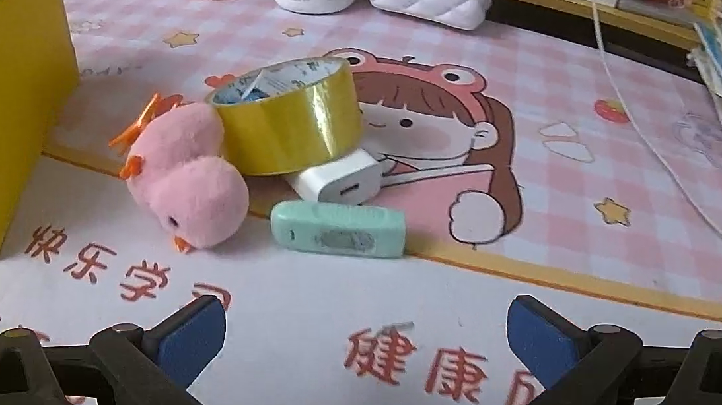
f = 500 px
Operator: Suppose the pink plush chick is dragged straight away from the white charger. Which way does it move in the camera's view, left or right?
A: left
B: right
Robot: A
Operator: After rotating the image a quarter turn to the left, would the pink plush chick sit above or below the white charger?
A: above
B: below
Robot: B
